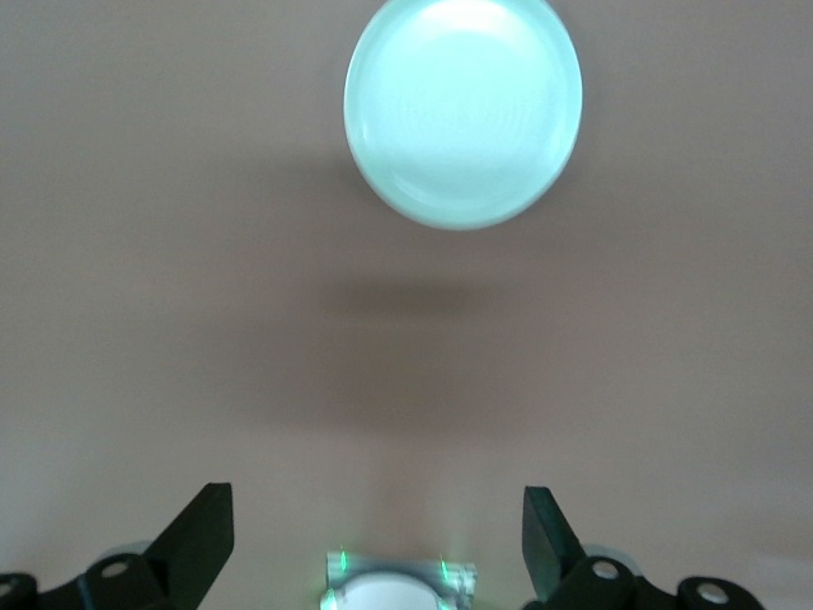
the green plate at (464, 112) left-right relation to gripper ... right
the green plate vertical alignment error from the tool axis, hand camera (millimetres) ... 200 up
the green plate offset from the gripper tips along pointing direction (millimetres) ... 247
